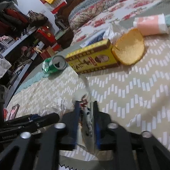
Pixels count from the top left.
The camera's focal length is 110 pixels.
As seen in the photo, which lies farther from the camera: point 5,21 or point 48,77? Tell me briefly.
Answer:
Looks like point 5,21.
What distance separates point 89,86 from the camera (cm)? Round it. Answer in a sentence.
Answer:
That's 24cm.
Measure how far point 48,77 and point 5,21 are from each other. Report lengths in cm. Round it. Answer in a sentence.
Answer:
They're about 175cm apart.
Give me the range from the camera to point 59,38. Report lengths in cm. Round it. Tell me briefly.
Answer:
Estimated at 191cm.
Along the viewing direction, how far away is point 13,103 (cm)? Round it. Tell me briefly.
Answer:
52cm from the camera.
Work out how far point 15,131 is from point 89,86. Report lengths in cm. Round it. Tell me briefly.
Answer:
17cm or so.
